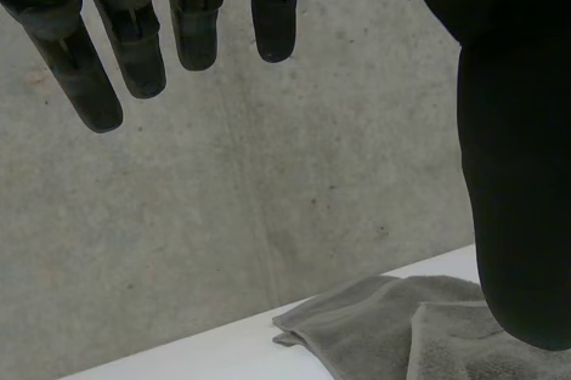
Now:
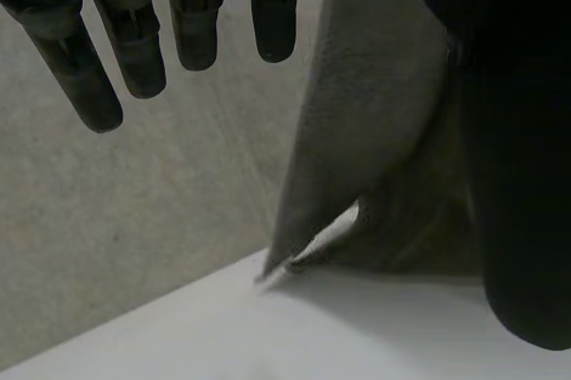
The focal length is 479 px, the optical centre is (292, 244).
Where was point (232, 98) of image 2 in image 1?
[254, 174]
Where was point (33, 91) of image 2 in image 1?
[79, 149]
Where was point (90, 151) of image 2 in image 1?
[120, 206]
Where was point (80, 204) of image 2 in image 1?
[103, 252]
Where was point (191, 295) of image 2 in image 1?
[190, 349]
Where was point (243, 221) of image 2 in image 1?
[248, 284]
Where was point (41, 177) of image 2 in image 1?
[73, 225]
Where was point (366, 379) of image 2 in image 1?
out of view
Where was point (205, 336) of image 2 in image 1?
out of view
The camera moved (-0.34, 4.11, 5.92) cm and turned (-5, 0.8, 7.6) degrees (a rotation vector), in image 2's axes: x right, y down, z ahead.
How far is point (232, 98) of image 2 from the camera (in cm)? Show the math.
In image 1: (254, 174)
Lens distortion: small
Corrected for the turn = (254, 174) rotated by (5, -0.8, -7.6) degrees = (235, 137)
Disparity in y = 137 - 98 = 39 px
Pixels from centre = 137 - 244 = -107 px
Depth = (focal length * move down - pixels from centre * move ahead) / disparity = (479 * 4.11 - (-107) * 5.92) / 39 = (1968.69 - (-633.44)) / 39 = 2602.13 / 39 = 66.7 cm
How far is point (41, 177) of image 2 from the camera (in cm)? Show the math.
In image 1: (73, 225)
Lens distortion: small
Corrected for the turn = (73, 225) rotated by (5, -0.8, -7.6) degrees = (60, 213)
Disparity in y = 213 - 177 = 36 px
Pixels from centre = 213 - 244 = -31 px
Depth = (focal length * move down - pixels from centre * move ahead) / disparity = (479 * 4.11 - (-31) * 5.92) / 36 = (1968.69 - (-183.52)) / 36 = 2152.21 / 36 = 59.8 cm
